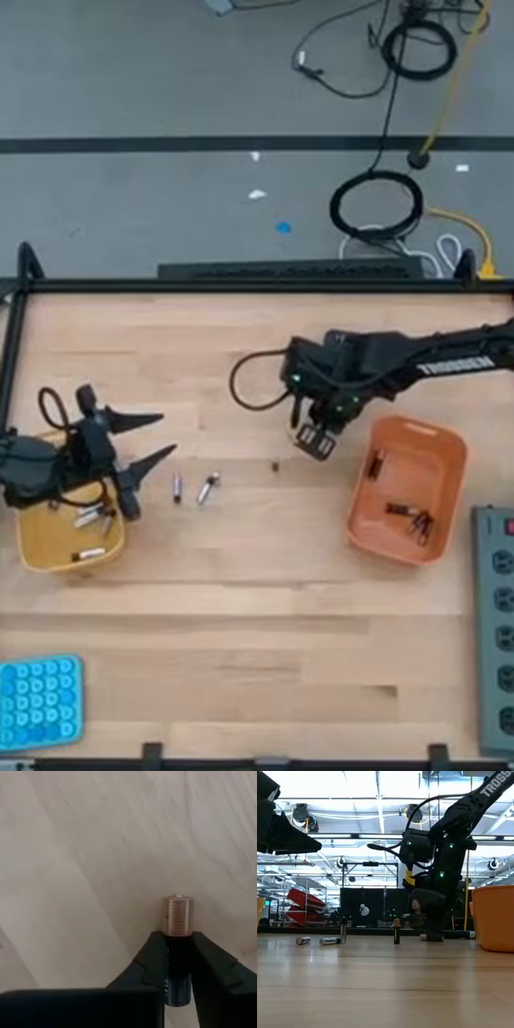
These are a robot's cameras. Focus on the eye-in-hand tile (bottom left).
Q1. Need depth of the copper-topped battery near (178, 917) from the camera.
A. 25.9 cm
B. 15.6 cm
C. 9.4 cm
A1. C

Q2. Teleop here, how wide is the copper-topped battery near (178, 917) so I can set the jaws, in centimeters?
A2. 1.2 cm.

